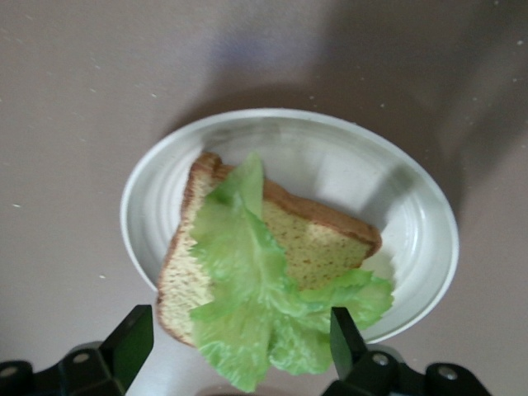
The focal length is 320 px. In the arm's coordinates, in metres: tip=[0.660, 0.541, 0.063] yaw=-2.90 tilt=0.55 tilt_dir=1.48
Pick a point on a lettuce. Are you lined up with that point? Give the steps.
Lettuce: pixel (247, 280)
Spot straight below the gripper: (253, 283)
Error right in the picture: about -0.004 m
Error up in the picture: about 0.001 m
Picture right, in the arm's axes = (cos(yaw), sin(yaw)) = (cos(-2.90), sin(-2.90)) = (-0.971, -0.239)
Picture up, in the arm's axes = (-sin(yaw), cos(yaw)) = (0.239, -0.971)
Move = error right * picture right + error up * picture up = -0.004 * (-0.971, -0.239) + 0.001 * (0.239, -0.971) = (0.004, 0.000) m
Target = tip + move = (0.660, 0.541) + (0.004, 0.000) = (0.664, 0.541) m
Length of the move = sqrt(0.004^2 + 0.000^2) = 0.004 m
Lined up (within 0.02 m)? 0.004 < 0.02, so yes
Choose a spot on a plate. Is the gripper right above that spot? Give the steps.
Plate: pixel (395, 189)
Spot straight below the gripper: (253, 283)
Error right in the picture: about 0.072 m
Error up in the picture: about 0.048 m
Picture right, in the arm's axes = (cos(yaw), sin(yaw)) = (cos(-2.90), sin(-2.90)) = (-0.971, -0.239)
Picture up, in the arm's axes = (-sin(yaw), cos(yaw)) = (0.239, -0.971)
Move = error right * picture right + error up * picture up = 0.072 * (-0.971, -0.239) + 0.048 * (0.239, -0.971) = (-0.058, -0.064) m
Target = tip + move = (0.660, 0.541) + (-0.058, -0.064) = (0.602, 0.477) m
Length of the move = sqrt((-0.058)^2 + (-0.064)^2) = 0.086 m
Lined up (within 0.02 m)? 0.086 >= 0.02, so no
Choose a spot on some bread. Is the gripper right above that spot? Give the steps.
Bread: pixel (321, 243)
Spot straight below the gripper: (253, 283)
Error right in the picture: about 0.036 m
Error up in the picture: about 0.016 m
Picture right, in the arm's axes = (cos(yaw), sin(yaw)) = (cos(-2.90), sin(-2.90)) = (-0.971, -0.239)
Picture up, in the arm's axes = (-sin(yaw), cos(yaw)) = (0.239, -0.971)
Move = error right * picture right + error up * picture up = 0.036 * (-0.971, -0.239) + 0.016 * (0.239, -0.971) = (-0.031, -0.024) m
Target = tip + move = (0.660, 0.541) + (-0.031, -0.024) = (0.629, 0.517) m
Length of the move = sqrt((-0.031)^2 + (-0.024)^2) = 0.039 m
Lined up (within 0.02 m)? 0.039 >= 0.02, so no
